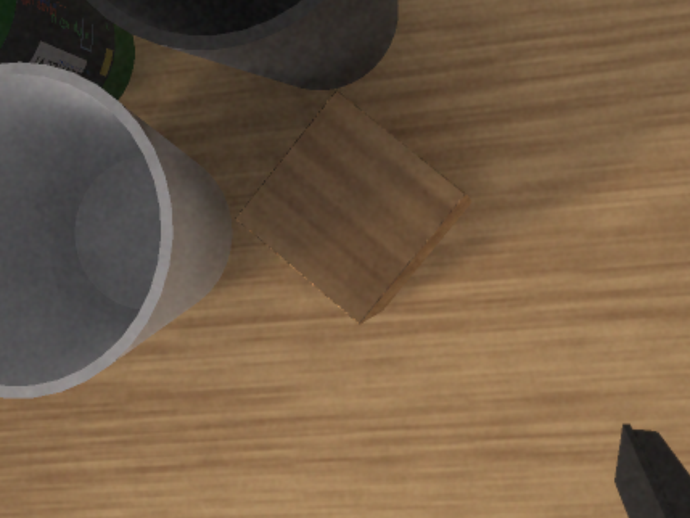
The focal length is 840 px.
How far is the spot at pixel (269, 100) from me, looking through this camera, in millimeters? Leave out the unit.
280

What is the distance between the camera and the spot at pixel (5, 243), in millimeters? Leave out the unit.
259

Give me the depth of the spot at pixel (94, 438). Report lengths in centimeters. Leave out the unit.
29.4

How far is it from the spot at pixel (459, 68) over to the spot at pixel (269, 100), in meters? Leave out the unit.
0.064

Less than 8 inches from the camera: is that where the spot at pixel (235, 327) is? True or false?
False.

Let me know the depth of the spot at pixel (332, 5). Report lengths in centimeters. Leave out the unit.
17.3

